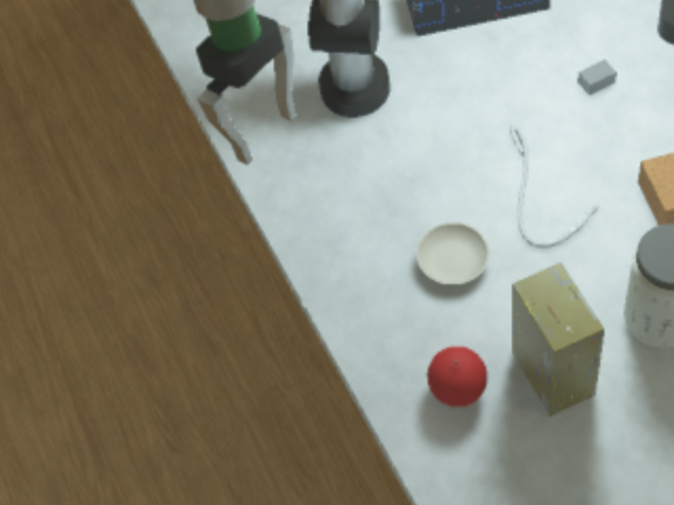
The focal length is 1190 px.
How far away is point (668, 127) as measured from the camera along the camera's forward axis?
1.579 metres

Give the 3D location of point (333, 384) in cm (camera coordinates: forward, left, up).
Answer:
(224.0, 0.6, -24.3)

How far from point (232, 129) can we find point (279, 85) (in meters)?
0.081

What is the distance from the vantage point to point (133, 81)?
2680 mm

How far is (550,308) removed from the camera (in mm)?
1277

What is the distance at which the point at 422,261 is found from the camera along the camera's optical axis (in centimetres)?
150.1

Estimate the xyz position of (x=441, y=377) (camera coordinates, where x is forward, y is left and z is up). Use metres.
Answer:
(1.370, -0.118, -0.141)

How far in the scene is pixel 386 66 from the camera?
1649mm

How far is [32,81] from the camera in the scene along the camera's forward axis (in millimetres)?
2716

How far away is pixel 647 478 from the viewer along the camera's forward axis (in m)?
1.344

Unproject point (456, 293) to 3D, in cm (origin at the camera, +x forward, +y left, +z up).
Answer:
(149.0, -14.8, -5.0)

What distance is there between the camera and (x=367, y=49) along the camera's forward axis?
1530 mm

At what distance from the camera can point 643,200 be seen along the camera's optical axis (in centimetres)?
152.6
